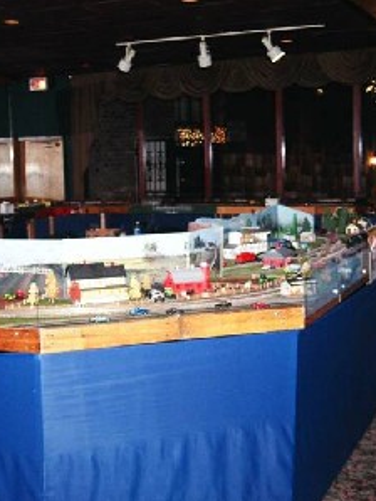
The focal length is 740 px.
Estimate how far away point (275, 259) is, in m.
4.633
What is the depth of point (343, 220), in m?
6.117
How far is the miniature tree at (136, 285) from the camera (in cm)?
351.7
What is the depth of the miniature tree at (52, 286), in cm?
360.4
